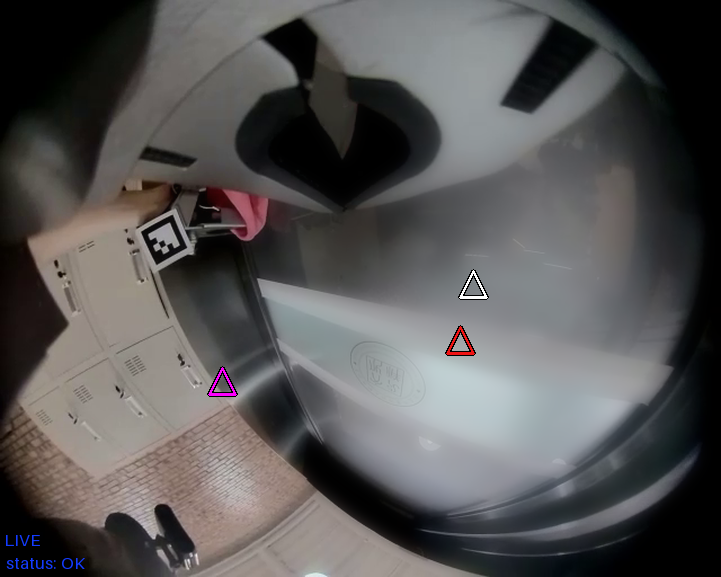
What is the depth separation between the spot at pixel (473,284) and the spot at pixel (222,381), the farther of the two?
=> 32.7 centimeters.
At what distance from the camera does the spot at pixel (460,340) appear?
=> 13.7 centimeters.
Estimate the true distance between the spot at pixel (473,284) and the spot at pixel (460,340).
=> 5.3 centimeters.
